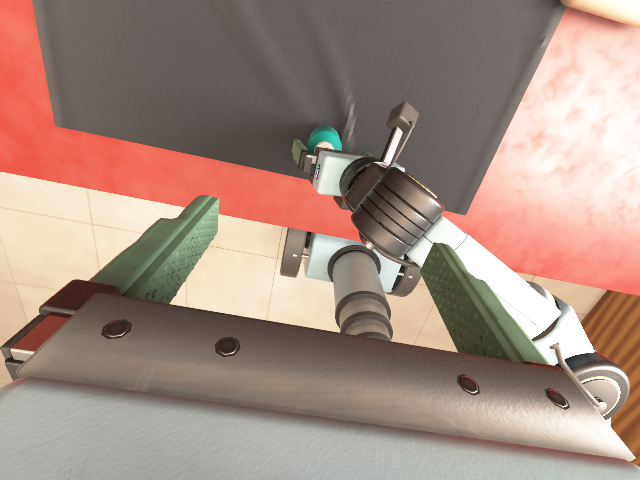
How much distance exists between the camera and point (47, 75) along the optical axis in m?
0.455

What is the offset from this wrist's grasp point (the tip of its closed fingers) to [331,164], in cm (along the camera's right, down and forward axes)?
(1.0, -8.7, 19.2)

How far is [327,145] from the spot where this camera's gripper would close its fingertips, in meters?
0.267

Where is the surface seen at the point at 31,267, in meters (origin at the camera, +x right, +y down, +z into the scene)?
(-1.501, 0.143, 1.521)

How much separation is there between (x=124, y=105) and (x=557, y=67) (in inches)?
27.06

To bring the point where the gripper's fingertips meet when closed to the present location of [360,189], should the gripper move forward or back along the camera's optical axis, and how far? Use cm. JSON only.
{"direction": "forward", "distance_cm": 16.5}

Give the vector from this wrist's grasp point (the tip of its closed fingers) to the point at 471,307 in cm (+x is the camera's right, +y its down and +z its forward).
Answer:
(5.5, 2.8, -4.0)

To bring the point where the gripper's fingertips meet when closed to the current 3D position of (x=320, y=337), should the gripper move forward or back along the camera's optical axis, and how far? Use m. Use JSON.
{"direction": "back", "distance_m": 0.089}

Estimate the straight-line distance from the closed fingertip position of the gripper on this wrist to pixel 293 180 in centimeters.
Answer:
40.0

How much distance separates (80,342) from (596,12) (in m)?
0.624

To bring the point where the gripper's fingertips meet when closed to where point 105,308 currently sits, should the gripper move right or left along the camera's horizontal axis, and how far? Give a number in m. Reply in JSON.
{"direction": "left", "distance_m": 0.046}

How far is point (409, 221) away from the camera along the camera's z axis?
266 millimetres

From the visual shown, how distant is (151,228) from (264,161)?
17.04 inches

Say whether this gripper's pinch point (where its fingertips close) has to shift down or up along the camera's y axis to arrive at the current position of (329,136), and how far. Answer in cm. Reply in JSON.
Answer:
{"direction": "up", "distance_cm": 14.6}

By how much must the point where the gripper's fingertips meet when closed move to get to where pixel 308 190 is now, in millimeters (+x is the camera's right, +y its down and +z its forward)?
(-25, -90, 390)

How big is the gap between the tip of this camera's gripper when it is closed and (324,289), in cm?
145.9

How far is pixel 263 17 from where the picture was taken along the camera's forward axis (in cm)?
42.2

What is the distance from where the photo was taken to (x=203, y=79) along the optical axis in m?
0.458

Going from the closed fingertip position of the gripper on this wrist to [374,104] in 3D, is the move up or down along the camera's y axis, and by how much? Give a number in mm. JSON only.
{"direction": "up", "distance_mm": 218}

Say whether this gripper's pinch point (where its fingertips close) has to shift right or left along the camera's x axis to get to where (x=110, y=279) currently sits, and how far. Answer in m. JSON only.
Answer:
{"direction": "left", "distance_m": 0.062}
